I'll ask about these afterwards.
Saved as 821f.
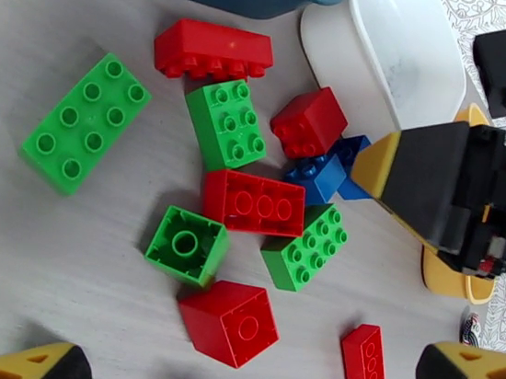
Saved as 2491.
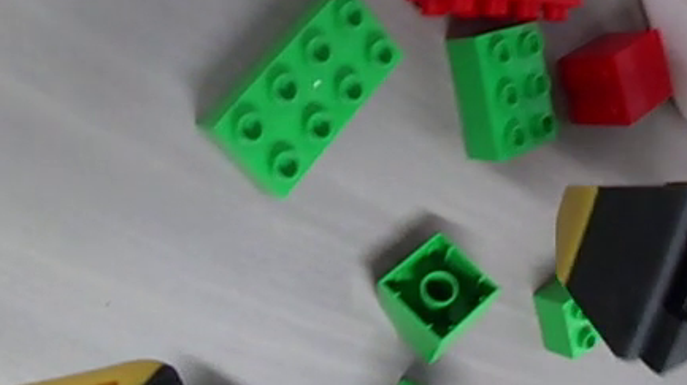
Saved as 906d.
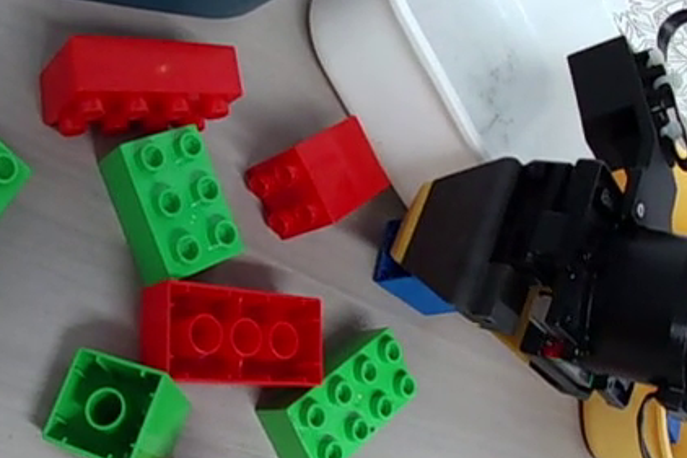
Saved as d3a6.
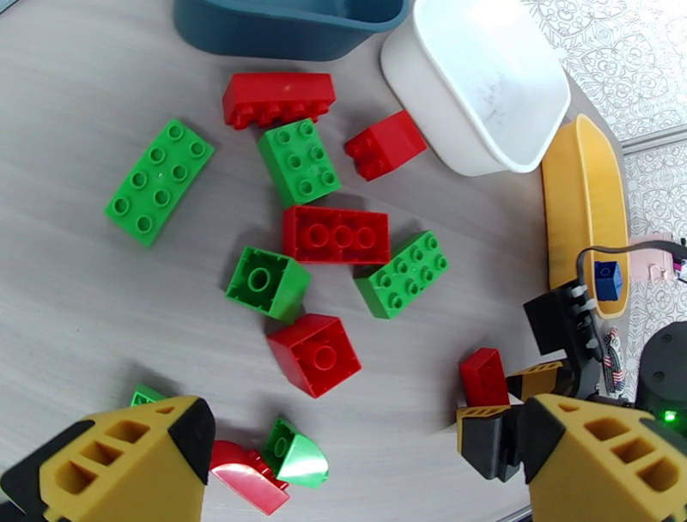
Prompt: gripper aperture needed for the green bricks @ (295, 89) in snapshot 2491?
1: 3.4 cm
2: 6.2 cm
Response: 1: 3.4 cm

